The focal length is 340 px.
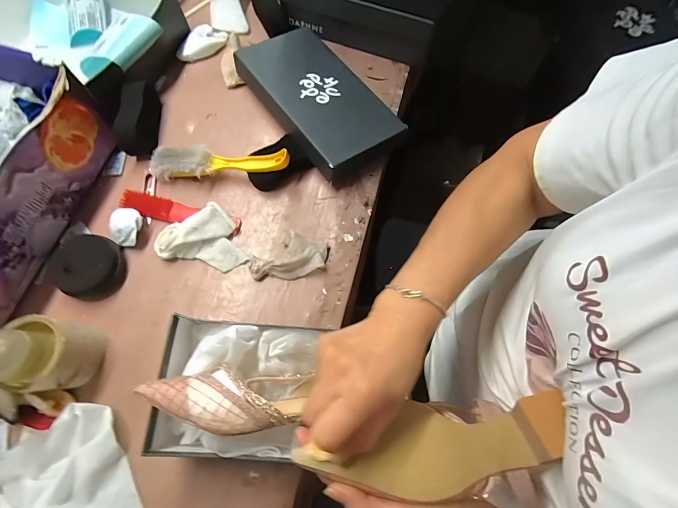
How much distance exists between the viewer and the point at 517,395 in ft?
1.09

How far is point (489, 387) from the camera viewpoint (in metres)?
0.35

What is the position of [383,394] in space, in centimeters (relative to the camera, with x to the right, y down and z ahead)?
(3.1, 9.8, 23.8)

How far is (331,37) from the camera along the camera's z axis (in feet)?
2.18

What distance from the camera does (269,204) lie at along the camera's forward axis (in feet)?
1.85

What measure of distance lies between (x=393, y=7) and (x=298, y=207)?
376mm

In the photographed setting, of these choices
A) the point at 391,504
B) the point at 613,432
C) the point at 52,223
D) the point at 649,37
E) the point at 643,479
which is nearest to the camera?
the point at 643,479

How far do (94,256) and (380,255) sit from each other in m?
0.61

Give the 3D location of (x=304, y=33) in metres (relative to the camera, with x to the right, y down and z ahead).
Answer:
(-0.064, -0.406, 0.628)

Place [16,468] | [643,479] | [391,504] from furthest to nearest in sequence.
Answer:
[16,468]
[391,504]
[643,479]

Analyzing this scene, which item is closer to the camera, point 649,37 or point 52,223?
point 52,223

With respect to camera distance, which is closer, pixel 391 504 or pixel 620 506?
pixel 620 506

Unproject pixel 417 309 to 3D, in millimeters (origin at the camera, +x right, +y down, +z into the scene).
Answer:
(65, 46, 283)

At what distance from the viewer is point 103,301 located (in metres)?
0.50

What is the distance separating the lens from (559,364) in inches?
9.95

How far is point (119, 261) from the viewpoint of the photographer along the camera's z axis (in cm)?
50.4

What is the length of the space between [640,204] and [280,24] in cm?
68.3

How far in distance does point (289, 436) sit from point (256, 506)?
0.10 m

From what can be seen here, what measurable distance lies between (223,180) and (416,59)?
1.482ft

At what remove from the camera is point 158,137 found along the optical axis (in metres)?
0.61

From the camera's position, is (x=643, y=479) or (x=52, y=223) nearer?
(x=643, y=479)

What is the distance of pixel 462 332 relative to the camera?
409mm

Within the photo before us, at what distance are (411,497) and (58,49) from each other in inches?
36.53
